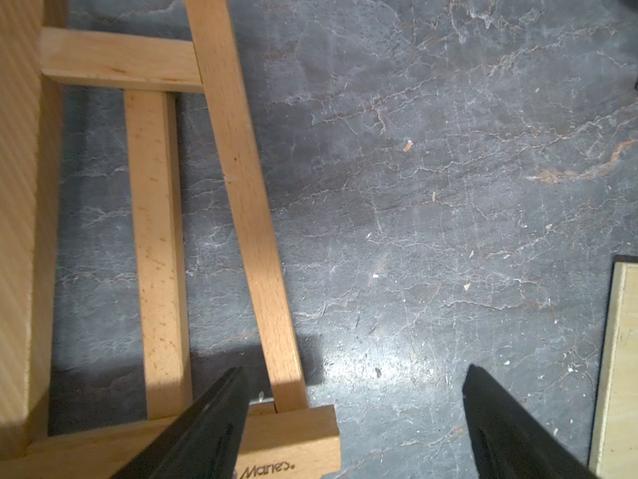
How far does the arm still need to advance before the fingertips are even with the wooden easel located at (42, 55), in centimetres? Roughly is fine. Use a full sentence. Along the gripper's pointing direction, the wooden easel located at (42, 55) lies ahead of the fingertips by 7 centimetres.
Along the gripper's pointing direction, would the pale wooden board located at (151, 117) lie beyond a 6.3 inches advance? No.
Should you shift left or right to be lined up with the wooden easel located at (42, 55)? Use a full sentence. The side of the gripper that the wooden easel located at (42, 55) is on is the left.
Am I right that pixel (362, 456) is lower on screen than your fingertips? Yes.
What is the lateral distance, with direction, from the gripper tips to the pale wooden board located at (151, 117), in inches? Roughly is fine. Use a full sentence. To line the gripper up with the pale wooden board located at (151, 117), it needs to move 4 inches to the left.
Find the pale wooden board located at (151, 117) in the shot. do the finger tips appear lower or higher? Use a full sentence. The finger tips are lower in the shot.
